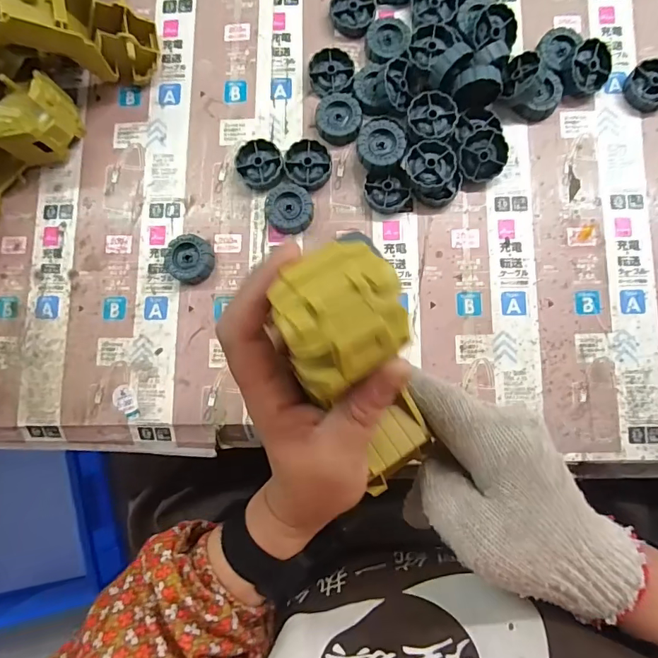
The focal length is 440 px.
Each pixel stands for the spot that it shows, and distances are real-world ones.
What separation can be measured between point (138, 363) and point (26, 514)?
1.325 meters

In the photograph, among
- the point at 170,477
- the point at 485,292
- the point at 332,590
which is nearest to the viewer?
the point at 332,590

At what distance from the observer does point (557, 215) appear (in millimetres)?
361

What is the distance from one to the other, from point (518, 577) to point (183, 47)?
0.478 m

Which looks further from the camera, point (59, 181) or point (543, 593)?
point (59, 181)

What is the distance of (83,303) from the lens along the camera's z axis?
38.6cm

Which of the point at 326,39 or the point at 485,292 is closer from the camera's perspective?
the point at 485,292

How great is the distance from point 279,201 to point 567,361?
26.7cm

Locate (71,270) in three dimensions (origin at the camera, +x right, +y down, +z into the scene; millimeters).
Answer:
(-221, -49, 392)

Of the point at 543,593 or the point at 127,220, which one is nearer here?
the point at 543,593

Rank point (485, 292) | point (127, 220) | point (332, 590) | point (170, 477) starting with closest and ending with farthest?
1. point (332, 590)
2. point (485, 292)
3. point (127, 220)
4. point (170, 477)

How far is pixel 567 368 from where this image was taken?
342 mm

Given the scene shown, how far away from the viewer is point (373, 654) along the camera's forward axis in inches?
9.49

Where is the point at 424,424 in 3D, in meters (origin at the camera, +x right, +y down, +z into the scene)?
(0.057, 0.057, 0.254)

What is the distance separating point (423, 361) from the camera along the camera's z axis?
0.350m

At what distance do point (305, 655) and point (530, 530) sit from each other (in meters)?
0.144

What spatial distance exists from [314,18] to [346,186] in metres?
0.157

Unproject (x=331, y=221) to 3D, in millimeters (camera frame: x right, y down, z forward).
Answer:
(3, -89, 372)

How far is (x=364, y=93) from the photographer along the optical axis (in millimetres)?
374

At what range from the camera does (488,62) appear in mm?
346

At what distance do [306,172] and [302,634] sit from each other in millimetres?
334

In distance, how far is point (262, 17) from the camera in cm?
40.2

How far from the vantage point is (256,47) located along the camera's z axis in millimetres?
399
